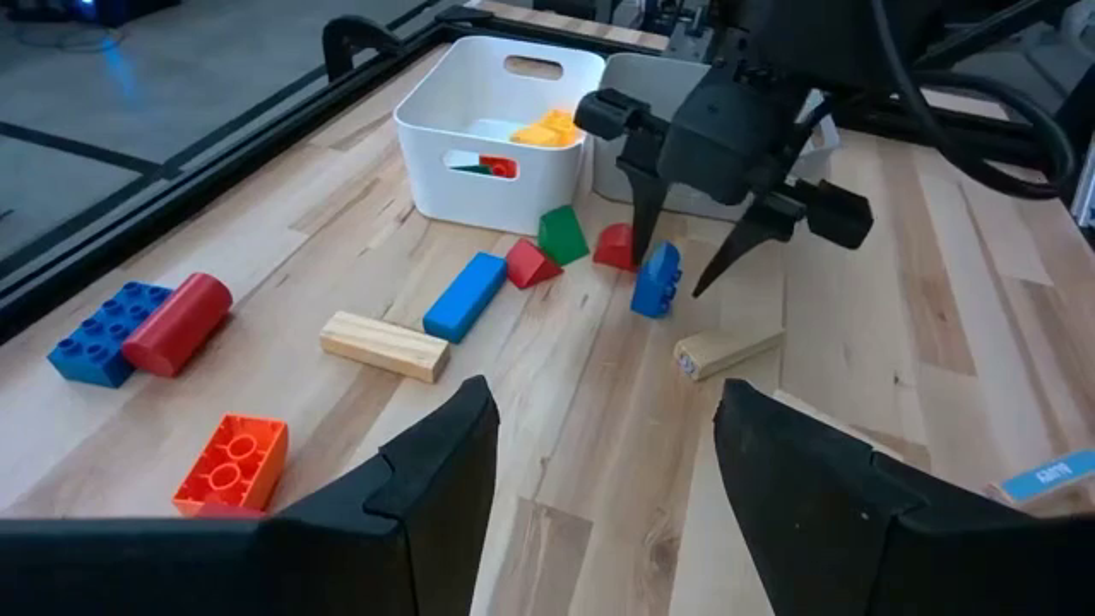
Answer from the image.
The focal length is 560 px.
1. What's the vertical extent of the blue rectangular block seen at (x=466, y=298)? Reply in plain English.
It's 1.6 cm tall.
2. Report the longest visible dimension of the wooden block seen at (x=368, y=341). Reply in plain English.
I make the wooden block seen at (x=368, y=341) about 7.9 cm.
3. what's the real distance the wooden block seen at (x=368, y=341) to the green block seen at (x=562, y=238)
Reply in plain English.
It comes to 16.3 cm.
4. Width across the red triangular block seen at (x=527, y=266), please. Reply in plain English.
About 3.2 cm.
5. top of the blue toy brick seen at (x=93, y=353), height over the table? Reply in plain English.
Its top is 2.2 cm up.
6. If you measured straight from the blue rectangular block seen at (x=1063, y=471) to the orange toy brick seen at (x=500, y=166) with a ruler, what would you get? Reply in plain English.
Just about 38.8 cm.
